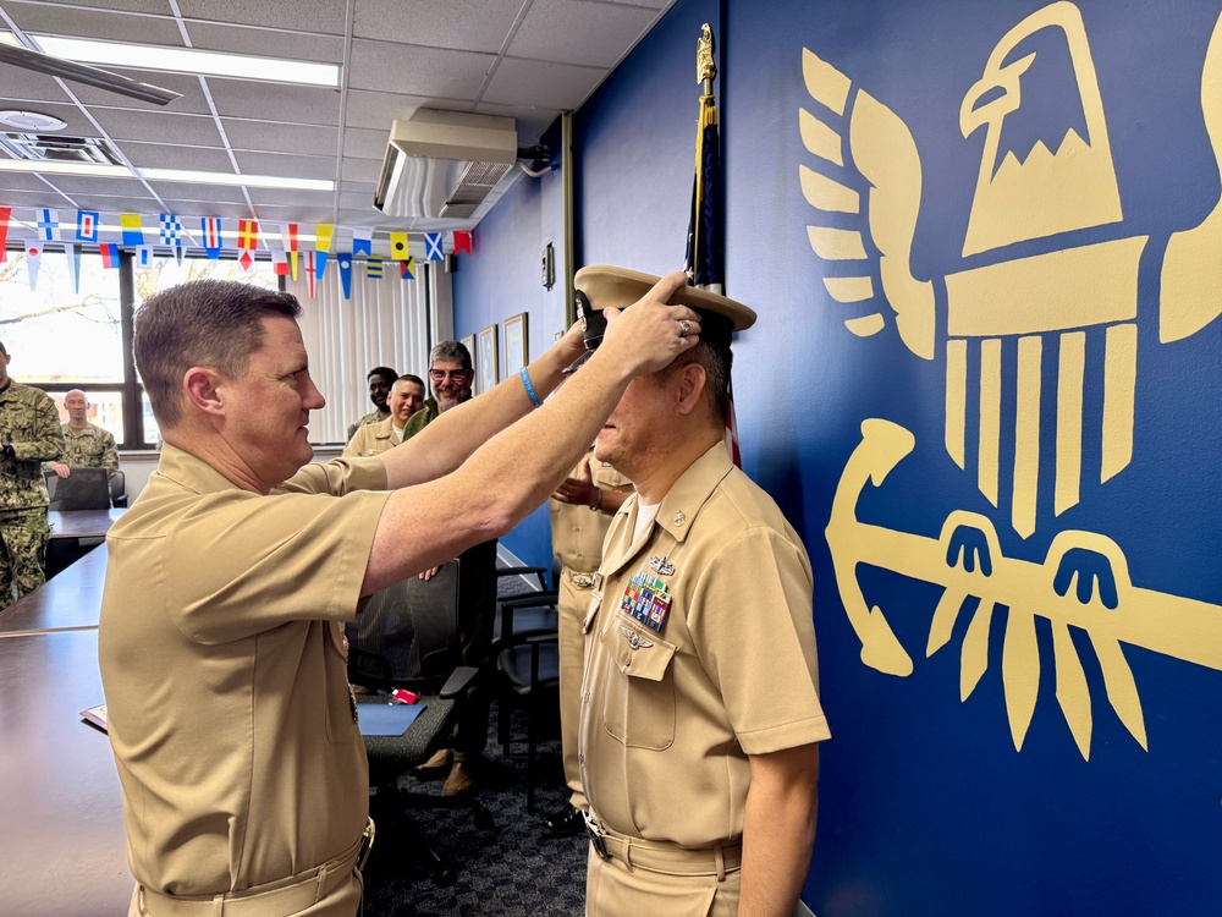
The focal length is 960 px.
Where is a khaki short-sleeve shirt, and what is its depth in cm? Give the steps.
Position in the image: (237, 671)
Opposite edges: (223, 891), (248, 492)
Size in the image = √((248 − 223)² + (891 − 492)²) = 400 px
Real size ≈ 54.1 cm
Distance from the camera = focal length × real size / size in the image = 960 × 54.1 / 400 = 129.8 cm
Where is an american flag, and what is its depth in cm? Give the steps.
Position in the image: (711, 210)
Opposite edges: (704, 27), (737, 464)
Size in the image = √((737 − 704)² + (464 − 27)²) = 438 px
Real size ≈ 117.2 cm
Distance from the camera = focal length × real size / size in the image = 960 × 117.2 / 438 = 256.9 cm
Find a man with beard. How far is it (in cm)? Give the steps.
Position in the image: (469, 583)
Opposite edges: (451, 341), (473, 789)
Size in the image = √((473 − 451)² + (789 − 341)²) = 449 px
Real size ≈ 150.0 cm
Distance from the camera = focal length × real size / size in the image = 960 × 150.0 / 449 = 320.7 cm
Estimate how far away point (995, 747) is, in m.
1.73
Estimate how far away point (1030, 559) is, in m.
1.64
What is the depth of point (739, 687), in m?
1.34
